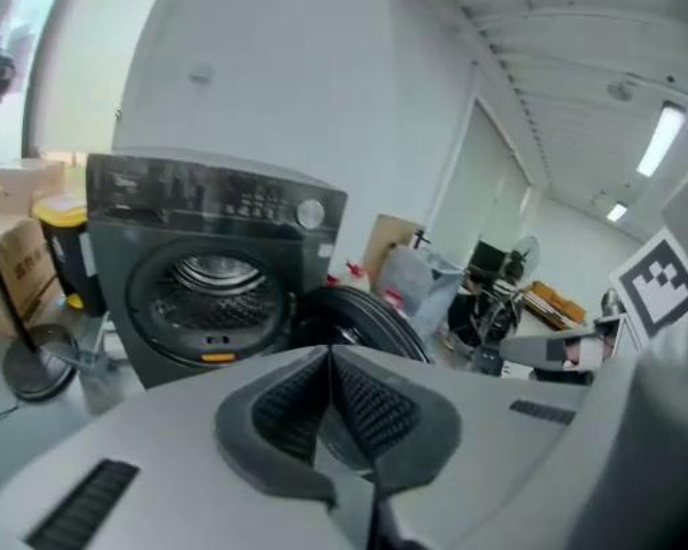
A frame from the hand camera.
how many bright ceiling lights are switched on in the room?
there are two lit ceiling lights.
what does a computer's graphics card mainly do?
it handles the calculations needed to draw images and video on the screen.
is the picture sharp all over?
no, it's a bit soft and hazy, especially the blurry dark shape at the lower right.
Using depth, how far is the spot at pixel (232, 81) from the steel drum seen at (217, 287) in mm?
around 978 mm
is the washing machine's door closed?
no, it's open.
